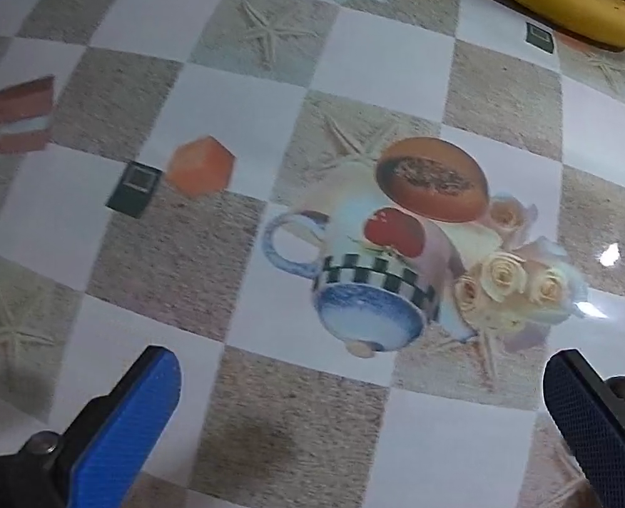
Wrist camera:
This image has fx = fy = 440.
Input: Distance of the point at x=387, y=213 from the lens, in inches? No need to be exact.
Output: It's about 7 inches away.
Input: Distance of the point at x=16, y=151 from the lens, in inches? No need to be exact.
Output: It's about 7 inches away.
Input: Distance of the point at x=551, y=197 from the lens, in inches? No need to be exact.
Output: It's about 7 inches away.
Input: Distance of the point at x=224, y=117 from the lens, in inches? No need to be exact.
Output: It's about 8 inches away.
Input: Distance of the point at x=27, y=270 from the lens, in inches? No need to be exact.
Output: It's about 7 inches away.
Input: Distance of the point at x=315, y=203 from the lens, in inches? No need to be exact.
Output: It's about 7 inches away.
